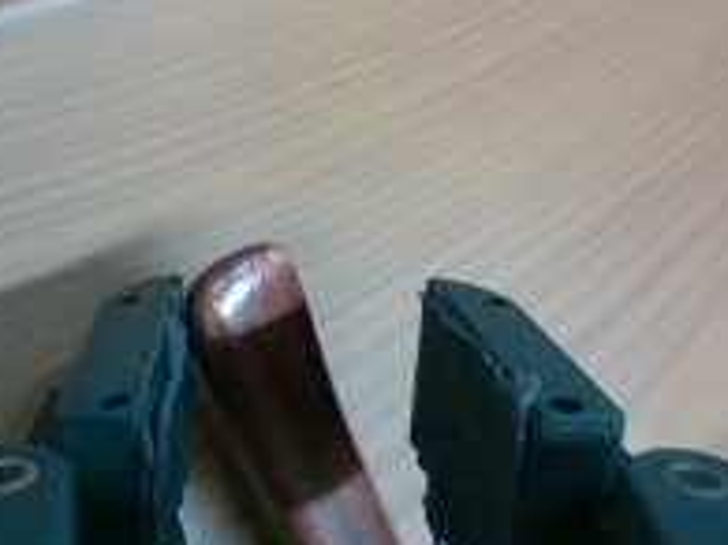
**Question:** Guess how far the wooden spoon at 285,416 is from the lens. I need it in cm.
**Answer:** That's 9 cm.

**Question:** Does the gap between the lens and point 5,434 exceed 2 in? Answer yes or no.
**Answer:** Yes

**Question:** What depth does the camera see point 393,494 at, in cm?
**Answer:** It's about 13 cm away.

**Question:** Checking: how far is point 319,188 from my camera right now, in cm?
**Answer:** Roughly 13 cm from the viewpoint.

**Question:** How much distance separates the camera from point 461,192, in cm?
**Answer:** Somewhere near 15 cm.

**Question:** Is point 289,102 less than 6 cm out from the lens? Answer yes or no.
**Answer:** No

